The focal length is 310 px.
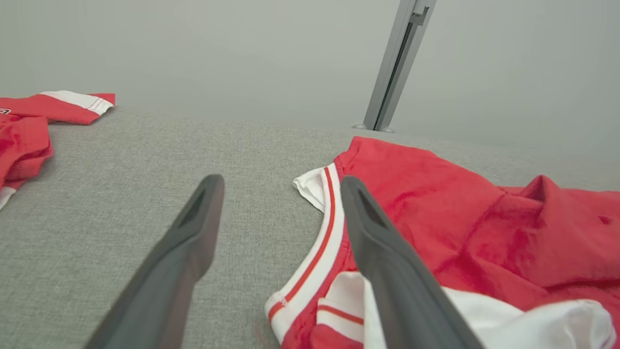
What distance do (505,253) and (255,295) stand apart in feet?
0.562

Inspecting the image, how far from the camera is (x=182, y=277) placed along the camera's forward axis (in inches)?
2.72

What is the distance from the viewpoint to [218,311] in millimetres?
170

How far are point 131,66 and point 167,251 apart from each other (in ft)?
2.247

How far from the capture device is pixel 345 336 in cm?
15.3

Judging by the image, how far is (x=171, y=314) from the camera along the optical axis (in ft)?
0.207

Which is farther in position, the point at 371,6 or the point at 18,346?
the point at 371,6

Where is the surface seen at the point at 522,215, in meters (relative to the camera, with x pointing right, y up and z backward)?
(0.151, -0.029, -0.227)

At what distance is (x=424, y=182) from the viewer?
25.3cm

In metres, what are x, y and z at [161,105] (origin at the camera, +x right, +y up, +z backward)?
(-0.329, 0.153, -0.667)

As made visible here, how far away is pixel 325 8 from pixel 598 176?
497 millimetres

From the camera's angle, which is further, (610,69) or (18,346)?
(610,69)

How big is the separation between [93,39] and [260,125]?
477mm

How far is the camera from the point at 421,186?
250 mm

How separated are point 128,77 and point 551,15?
0.876 m

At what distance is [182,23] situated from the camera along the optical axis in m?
0.577

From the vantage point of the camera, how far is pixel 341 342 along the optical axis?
149 millimetres

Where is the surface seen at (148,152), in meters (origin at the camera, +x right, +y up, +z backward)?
(-0.149, 0.020, -0.280)

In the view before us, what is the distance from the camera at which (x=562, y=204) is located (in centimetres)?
22.7

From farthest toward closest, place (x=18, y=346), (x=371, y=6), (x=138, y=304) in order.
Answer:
(x=371, y=6), (x=18, y=346), (x=138, y=304)

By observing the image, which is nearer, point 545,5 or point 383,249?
point 383,249

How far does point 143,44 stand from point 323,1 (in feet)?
1.198

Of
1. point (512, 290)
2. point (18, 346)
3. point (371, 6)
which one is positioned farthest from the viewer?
point (371, 6)
